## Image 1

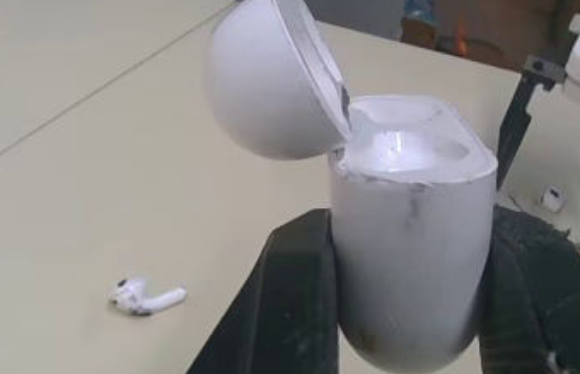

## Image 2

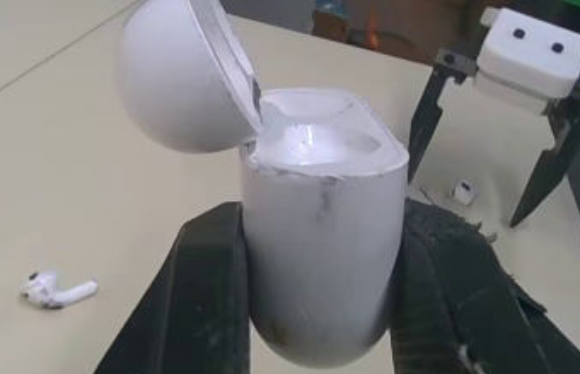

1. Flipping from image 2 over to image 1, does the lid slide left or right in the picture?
right
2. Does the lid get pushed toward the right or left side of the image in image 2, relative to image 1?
left
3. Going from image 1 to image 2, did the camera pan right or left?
right
